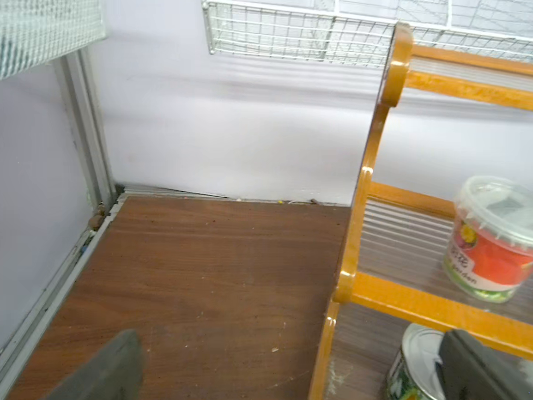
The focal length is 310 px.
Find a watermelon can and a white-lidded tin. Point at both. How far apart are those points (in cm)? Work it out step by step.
Watermelon can: pixel (512, 226), depth: about 20.2 cm
White-lidded tin: pixel (414, 391), depth: about 25.8 cm
Difference in the image plane: about 14.4 cm
Depth difference = 25.8 - 20.2 = 5.6 cm
Straight-line distance = sqrt(difference in the image plane^2 + depth difference^2) = sqrt(14.4^2 + 5.6^2) = 15.5 cm
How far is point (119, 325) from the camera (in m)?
0.344
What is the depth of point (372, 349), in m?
0.348
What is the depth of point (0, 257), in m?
0.350
